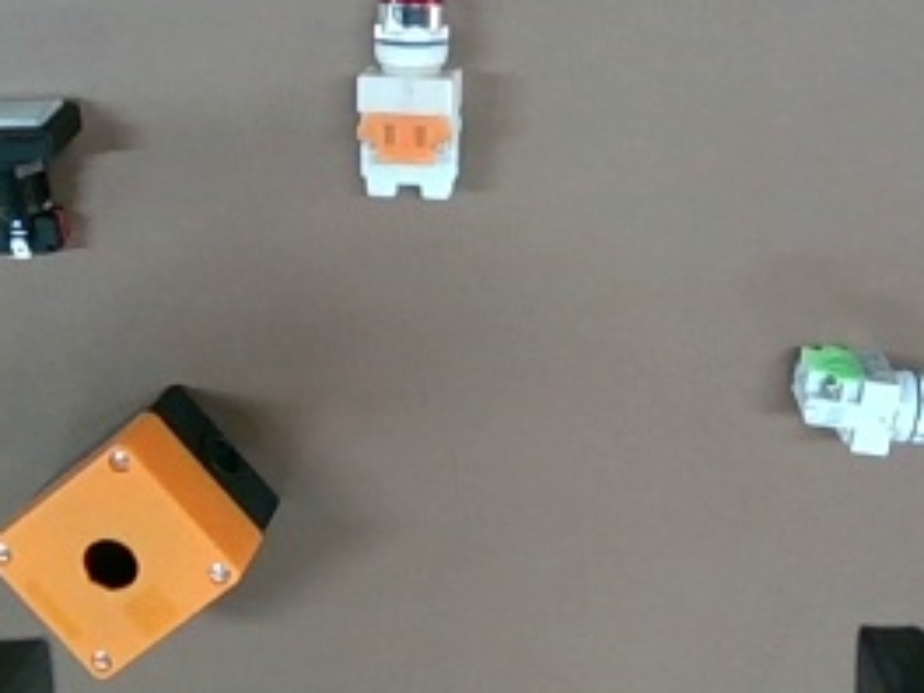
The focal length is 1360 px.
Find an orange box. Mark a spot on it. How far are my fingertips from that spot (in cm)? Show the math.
Where the fingertips would meet: at (464, 664), depth ≈ 16.4 cm
Orange box: at (145, 530), depth ≈ 51.8 cm
Forward = object depth − fingertip depth = 51.8 − 16.4 = 35.4 cm
Right of the fingertips ≈ -14.4 cm
Down from the fingertips ≈ 8.3 cm
Distance = √(forward² + right² + down²) = √(35.4² + (-14.4)² + 8.3²) = 39.1 cm
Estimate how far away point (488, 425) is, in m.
0.571
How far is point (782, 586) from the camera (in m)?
0.580
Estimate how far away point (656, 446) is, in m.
0.569
